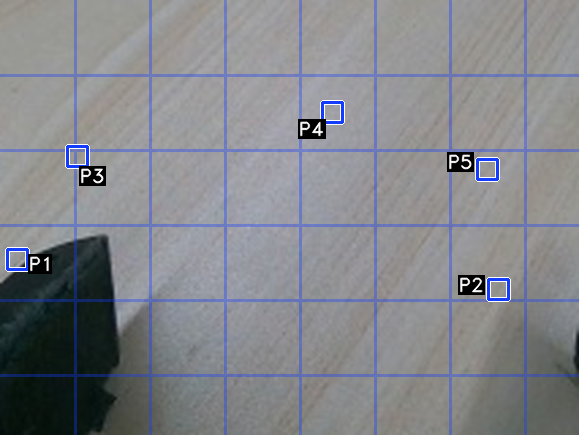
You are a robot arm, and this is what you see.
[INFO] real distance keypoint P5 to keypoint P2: 27 mm
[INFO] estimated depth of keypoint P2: 110 mm
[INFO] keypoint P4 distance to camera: 131 mm
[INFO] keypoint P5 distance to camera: 124 mm
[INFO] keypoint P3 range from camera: 125 mm
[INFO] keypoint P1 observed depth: 113 mm
